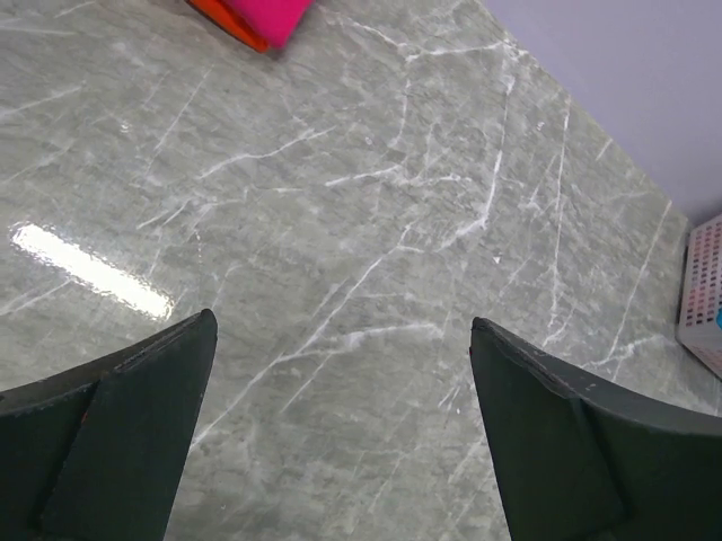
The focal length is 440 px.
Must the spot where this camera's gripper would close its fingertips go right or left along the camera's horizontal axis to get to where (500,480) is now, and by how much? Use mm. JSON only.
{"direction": "right", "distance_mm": 44}

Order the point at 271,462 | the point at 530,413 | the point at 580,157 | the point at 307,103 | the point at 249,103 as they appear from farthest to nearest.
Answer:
1. the point at 580,157
2. the point at 307,103
3. the point at 249,103
4. the point at 271,462
5. the point at 530,413

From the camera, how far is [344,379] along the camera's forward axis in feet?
1.134

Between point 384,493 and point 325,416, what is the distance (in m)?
0.079

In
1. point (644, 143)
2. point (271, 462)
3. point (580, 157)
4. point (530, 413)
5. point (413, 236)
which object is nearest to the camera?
point (530, 413)

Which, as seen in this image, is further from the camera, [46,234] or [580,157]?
[580,157]

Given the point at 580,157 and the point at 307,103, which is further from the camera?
the point at 580,157

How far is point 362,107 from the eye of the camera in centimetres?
40.7

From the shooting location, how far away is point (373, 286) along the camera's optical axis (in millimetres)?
375

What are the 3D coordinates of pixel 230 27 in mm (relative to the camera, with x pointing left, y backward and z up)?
(102, -345, 194)

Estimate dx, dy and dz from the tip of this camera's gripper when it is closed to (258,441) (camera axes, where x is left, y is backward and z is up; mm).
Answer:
(64, -157, -99)

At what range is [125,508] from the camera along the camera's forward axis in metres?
0.094

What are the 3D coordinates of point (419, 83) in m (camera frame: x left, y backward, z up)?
(-0.061, -0.448, 0.193)

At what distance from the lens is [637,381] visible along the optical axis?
0.530 metres

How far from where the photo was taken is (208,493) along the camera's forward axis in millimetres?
284

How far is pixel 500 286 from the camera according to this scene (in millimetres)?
447

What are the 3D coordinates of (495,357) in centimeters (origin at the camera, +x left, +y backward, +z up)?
(-3.8, -12.2, -2.3)

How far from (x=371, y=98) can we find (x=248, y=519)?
1.184 feet

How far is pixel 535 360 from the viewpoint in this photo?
103 mm

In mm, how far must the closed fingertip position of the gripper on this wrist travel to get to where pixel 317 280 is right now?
204

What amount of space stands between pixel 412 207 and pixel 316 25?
7.39 inches

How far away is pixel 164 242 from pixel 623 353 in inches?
20.38

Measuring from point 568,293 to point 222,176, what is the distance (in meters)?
0.390

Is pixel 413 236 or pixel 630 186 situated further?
pixel 630 186

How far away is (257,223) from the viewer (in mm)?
336

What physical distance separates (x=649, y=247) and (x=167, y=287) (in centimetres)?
61.1

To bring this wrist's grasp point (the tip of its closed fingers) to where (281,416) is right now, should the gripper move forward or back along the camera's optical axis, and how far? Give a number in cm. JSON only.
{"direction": "forward", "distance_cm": 16.8}
